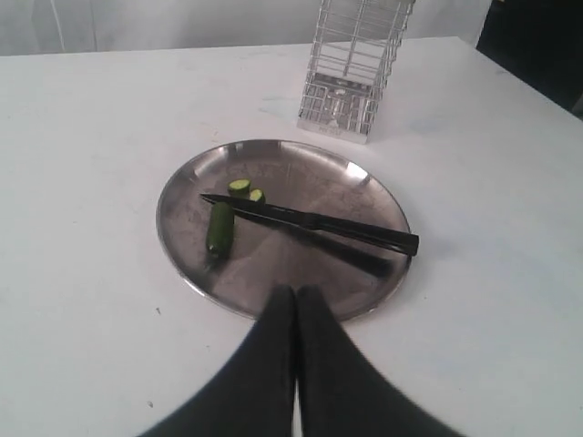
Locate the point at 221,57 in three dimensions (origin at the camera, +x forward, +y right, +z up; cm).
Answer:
(72.5, -11.0, 22.6)

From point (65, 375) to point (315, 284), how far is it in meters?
0.211

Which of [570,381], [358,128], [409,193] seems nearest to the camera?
[570,381]

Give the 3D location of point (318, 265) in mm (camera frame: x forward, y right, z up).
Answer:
(433, 27, -65)

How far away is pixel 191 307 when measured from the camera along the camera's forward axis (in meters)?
0.378

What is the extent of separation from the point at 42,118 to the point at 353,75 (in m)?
0.471

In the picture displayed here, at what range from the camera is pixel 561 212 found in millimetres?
570

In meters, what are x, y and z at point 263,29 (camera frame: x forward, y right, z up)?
(0.828, -0.049, 0.310)

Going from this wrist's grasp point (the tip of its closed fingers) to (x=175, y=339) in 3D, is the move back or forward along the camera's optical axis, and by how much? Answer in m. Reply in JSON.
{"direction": "forward", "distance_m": 0.235}

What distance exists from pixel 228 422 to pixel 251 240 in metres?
0.382

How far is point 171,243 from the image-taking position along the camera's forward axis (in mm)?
417

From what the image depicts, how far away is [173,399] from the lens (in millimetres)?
321

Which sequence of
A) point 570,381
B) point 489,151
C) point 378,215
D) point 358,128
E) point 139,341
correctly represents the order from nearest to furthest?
1. point 139,341
2. point 570,381
3. point 378,215
4. point 358,128
5. point 489,151

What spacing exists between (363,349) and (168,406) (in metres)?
0.158

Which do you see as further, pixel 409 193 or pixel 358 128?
pixel 358 128

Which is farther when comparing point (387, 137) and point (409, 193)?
point (387, 137)

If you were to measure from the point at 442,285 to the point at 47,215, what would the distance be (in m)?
0.384

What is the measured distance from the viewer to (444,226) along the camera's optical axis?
513mm

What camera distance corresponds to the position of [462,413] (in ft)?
1.147

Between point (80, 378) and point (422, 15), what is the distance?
938mm

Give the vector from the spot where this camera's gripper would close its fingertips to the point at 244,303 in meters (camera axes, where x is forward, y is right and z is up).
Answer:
(0.267, -0.041, -0.059)

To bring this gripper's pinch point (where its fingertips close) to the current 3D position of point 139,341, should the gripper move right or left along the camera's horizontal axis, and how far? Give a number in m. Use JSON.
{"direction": "left", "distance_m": 0.118}

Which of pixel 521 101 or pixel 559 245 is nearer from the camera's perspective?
pixel 559 245

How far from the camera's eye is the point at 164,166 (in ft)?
1.655

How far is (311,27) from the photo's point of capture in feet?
2.831

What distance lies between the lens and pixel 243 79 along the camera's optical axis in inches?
26.95

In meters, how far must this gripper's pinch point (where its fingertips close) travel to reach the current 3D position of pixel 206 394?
0.051
